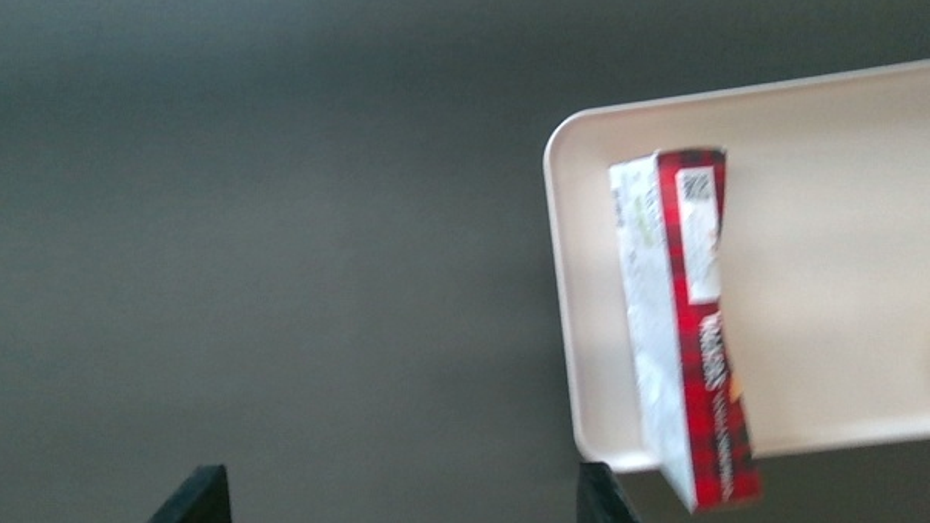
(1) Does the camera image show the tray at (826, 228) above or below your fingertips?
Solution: The tray at (826, 228) appears above the fingertips in the camera image.
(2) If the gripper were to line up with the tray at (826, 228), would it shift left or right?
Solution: Should be right.
